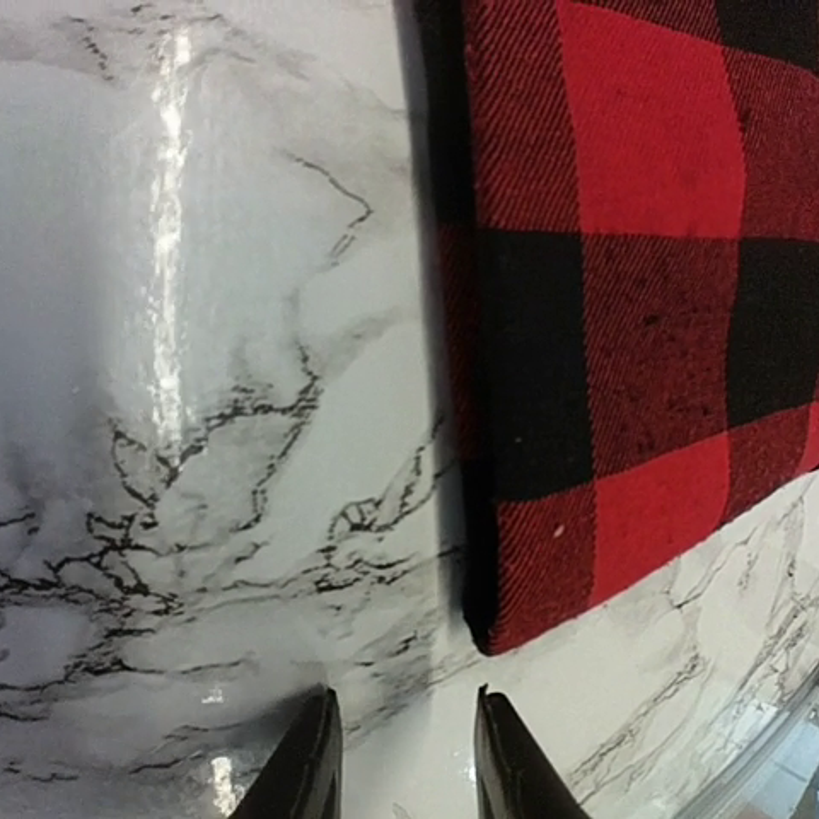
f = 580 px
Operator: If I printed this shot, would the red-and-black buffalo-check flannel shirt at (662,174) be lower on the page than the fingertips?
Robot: no
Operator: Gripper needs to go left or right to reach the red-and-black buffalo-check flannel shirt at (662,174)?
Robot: right
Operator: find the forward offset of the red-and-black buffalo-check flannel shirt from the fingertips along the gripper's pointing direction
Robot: around 32 mm
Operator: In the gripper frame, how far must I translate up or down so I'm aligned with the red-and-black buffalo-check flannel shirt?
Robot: 90 mm up
